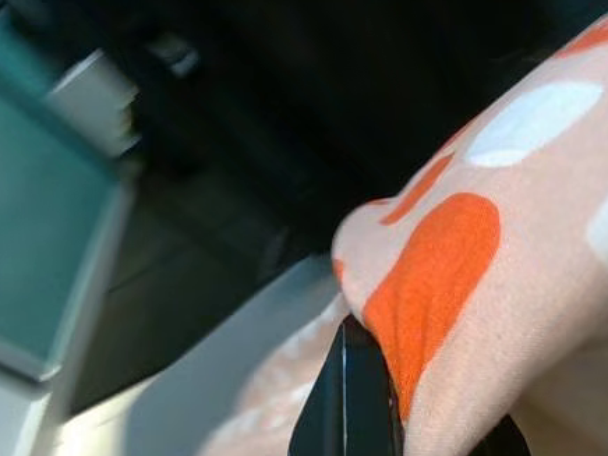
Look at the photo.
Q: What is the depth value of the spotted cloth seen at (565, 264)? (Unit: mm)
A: 60 millimeters.
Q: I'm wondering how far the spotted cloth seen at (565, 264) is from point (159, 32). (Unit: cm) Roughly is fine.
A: 53 centimeters.
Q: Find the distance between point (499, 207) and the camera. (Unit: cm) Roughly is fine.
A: 7 centimeters.
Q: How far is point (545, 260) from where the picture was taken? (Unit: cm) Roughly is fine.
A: 6 centimeters.
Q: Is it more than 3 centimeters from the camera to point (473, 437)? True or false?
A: True.
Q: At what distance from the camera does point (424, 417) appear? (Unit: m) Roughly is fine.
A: 0.06 meters.
